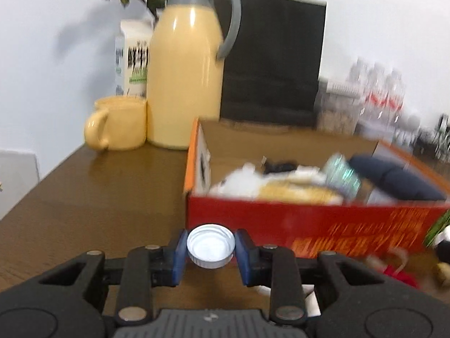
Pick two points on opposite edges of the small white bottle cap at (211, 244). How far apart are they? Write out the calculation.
Actual size: about 2.4 cm
Opposite edges: (211, 224), (211, 269)
Size in pixels = 269 - 224 = 45 px
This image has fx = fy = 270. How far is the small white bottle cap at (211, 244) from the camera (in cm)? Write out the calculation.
Depth = focal length * actual size / size in pixels = 270 * 2.4 / 45 = 14.4 cm
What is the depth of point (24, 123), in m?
0.726
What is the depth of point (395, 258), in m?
0.231
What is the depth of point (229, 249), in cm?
13.3
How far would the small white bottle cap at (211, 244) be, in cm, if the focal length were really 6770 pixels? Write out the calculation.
Depth = focal length * actual size / size in pixels = 6770 * 2.4 / 45 = 361.1 cm
